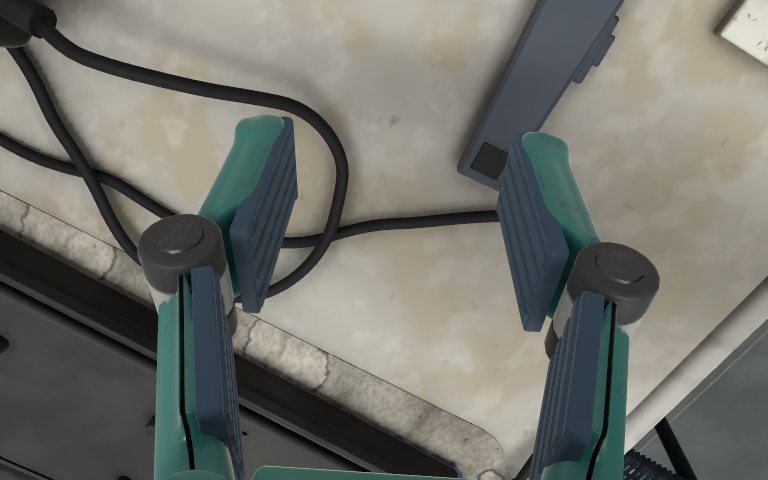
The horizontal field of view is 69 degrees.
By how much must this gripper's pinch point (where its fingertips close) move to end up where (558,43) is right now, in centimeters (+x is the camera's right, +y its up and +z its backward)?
(5.9, 5.9, -6.5)

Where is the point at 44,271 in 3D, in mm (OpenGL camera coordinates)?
(-157, -15, -257)

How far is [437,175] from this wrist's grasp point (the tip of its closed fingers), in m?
0.10

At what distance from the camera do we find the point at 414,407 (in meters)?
0.29

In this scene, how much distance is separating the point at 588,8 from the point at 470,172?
0.07 m

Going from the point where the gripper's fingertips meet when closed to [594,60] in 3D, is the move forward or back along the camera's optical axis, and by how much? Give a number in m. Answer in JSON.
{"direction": "forward", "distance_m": 0.070}

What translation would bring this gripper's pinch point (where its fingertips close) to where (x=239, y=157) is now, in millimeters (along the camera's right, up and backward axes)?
(-35, 7, 14)

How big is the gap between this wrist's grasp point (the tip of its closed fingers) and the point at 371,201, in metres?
0.11

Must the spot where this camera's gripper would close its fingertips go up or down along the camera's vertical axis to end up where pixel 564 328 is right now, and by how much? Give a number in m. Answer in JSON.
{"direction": "down", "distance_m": 0.028}

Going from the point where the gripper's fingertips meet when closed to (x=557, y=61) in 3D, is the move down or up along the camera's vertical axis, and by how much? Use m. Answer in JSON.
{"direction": "up", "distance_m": 0.054}

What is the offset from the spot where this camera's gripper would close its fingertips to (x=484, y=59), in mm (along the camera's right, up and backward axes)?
(35, 58, -80)

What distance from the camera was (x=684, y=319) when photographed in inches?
10.03

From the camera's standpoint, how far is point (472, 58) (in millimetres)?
216

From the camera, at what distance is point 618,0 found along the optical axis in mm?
192

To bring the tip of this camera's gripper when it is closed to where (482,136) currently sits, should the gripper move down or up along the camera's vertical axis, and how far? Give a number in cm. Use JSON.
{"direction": "up", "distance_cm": 2.9}

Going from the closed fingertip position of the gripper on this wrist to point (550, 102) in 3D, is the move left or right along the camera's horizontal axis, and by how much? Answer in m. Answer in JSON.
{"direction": "right", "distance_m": 0.059}

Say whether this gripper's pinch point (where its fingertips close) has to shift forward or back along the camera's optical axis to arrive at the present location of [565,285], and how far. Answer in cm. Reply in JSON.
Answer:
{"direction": "back", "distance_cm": 2.7}

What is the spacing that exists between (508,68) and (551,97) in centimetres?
2.0

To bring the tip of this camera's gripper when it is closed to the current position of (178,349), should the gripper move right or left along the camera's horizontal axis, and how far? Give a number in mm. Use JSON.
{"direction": "left", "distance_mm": 35}

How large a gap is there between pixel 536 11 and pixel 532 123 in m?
0.04
